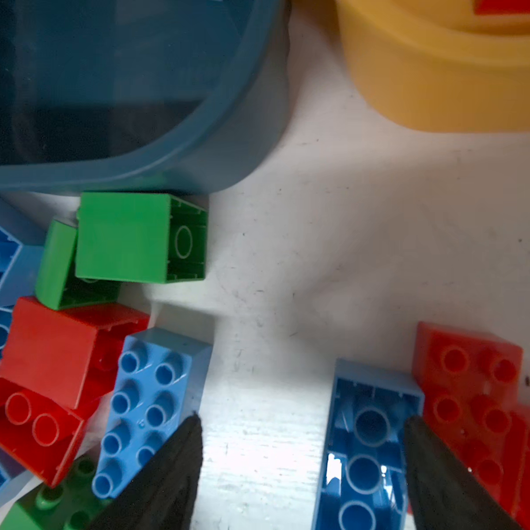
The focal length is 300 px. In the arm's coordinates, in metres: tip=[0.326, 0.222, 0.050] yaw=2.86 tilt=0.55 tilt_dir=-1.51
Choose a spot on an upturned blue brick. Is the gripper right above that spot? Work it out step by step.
Upturned blue brick: pixel (367, 426)
Going straight down, the gripper lands at: (318, 386)
Error right in the image ~ 0.022 m
Error up in the image ~ -0.007 m
Image right, in the arm's axes = (cos(yaw), sin(yaw)) = (cos(2.86), sin(2.86)) = (-0.961, 0.278)
Image up, in the arm's axes = (-sin(yaw), cos(yaw)) = (-0.278, -0.961)
Move = error right * image right + error up * image up = 0.022 * (-0.961, 0.278) + (-0.007) * (-0.278, -0.961) = (-0.019, 0.013) m
Target = tip + move = (0.326, 0.222) + (-0.019, 0.013) = (0.307, 0.235) m
Length of the move = sqrt((-0.019)**2 + 0.013**2) = 0.023 m
Lined up (within 0.02 m)? 0.023 >= 0.02, so no
